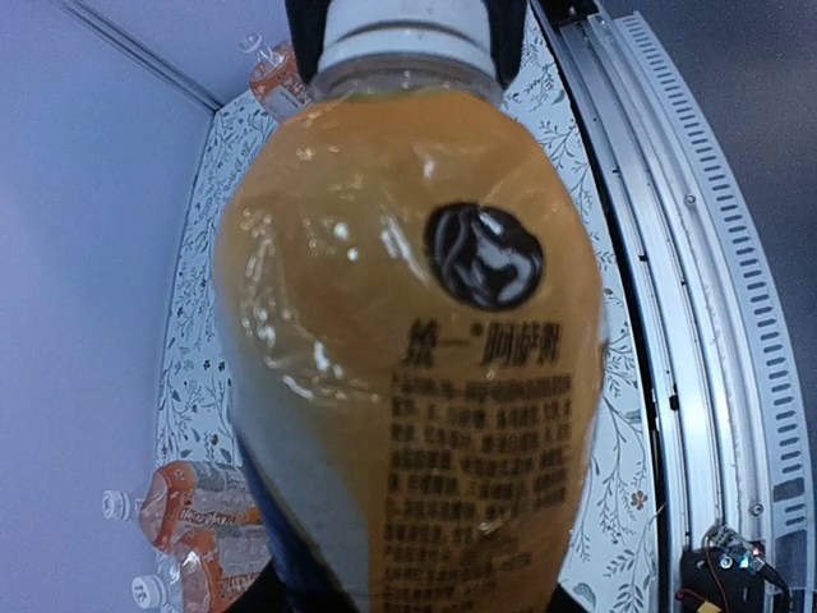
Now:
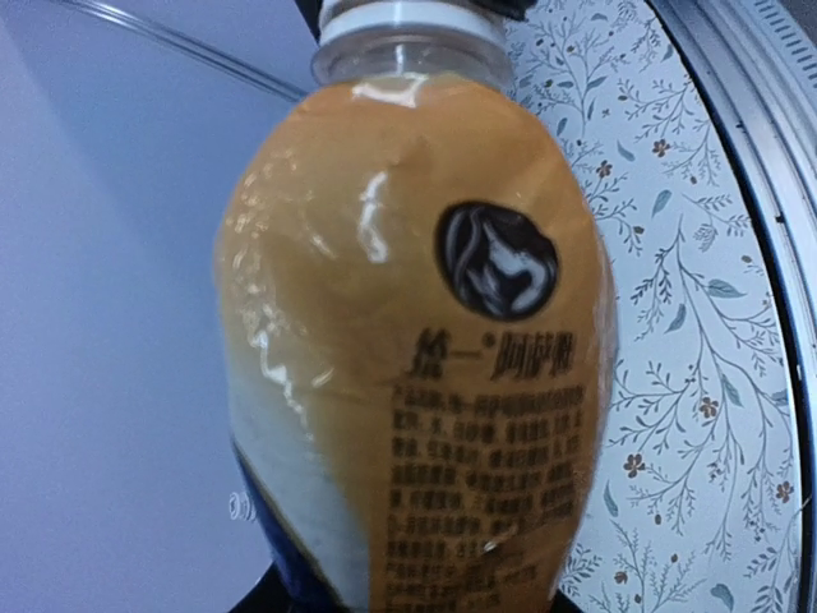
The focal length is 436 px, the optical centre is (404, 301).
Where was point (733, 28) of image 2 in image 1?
[625, 82]
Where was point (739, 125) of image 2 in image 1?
[615, 171]
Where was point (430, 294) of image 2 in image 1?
moved
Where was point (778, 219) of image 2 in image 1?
[641, 257]
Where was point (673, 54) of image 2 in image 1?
[564, 99]
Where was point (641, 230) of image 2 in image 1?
hidden
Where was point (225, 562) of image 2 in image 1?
[98, 566]
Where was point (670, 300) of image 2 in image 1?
hidden
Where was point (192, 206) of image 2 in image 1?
[79, 193]
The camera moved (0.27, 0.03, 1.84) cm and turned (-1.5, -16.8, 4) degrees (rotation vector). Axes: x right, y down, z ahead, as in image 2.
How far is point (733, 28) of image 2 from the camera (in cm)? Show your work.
Match in image 1: (625, 82)
Lens distortion: too large to triangulate
Depth by eye: about 28.9 cm
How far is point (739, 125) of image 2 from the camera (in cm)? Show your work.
Match in image 1: (615, 171)
Lens distortion: too large to triangulate
Depth by eye: about 28.7 cm
